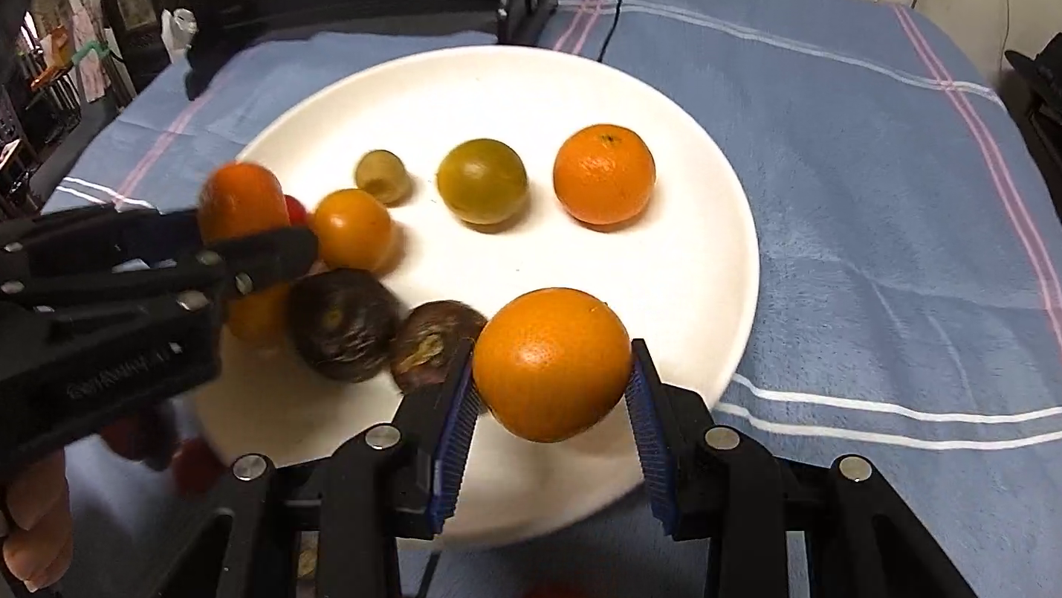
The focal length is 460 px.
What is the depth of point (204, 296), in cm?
8.1
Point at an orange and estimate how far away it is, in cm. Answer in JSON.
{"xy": [553, 361], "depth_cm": 9.5}
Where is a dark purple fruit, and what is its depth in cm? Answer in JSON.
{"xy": [342, 318], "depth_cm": 15.2}
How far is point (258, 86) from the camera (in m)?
0.318
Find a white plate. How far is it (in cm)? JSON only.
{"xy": [677, 274], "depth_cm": 18.4}
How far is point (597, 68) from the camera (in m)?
0.241
